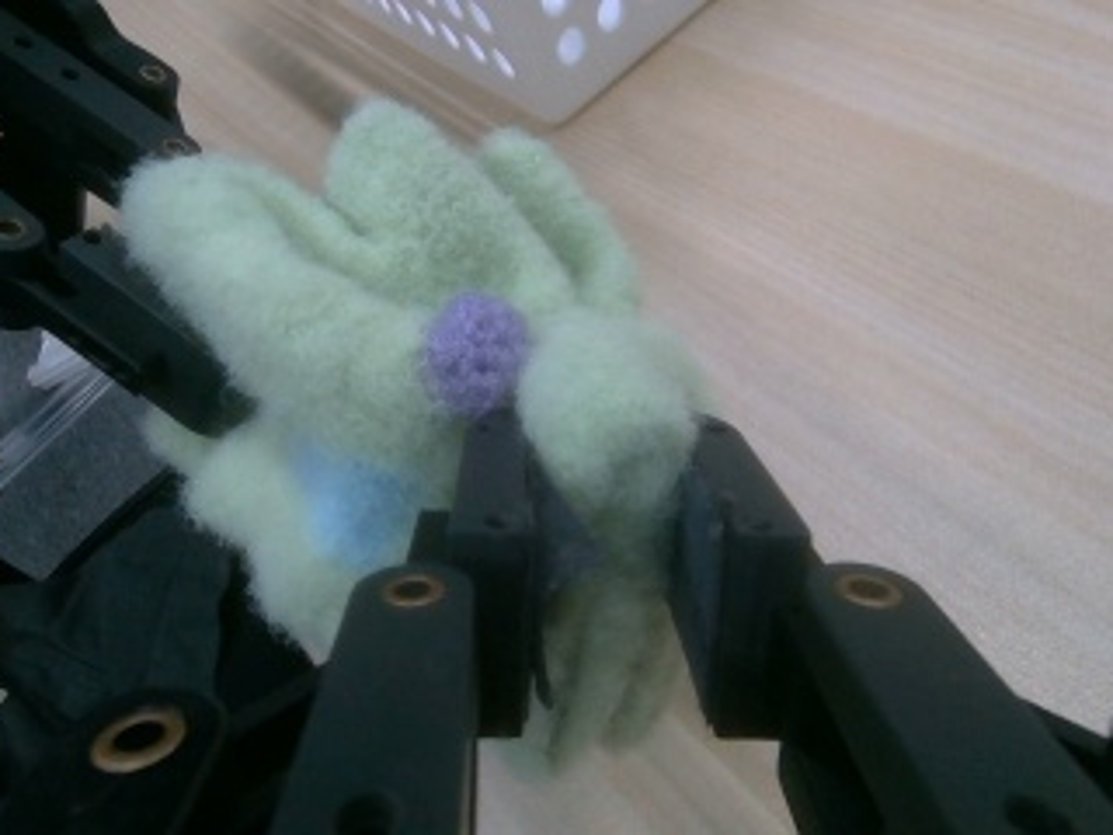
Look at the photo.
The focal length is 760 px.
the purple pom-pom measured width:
12 mm
